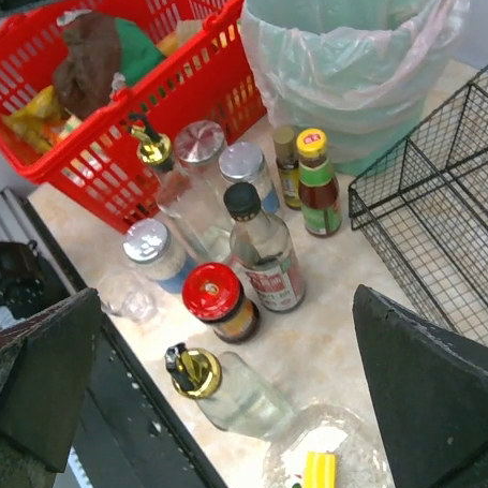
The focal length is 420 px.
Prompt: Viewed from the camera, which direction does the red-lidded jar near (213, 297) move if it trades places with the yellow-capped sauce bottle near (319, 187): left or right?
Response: Right.

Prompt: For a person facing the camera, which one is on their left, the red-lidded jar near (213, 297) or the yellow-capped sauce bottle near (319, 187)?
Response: The yellow-capped sauce bottle.

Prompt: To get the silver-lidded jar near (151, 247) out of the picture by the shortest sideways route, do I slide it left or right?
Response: Left.

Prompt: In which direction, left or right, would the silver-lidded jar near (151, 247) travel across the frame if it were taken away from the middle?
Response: Left.

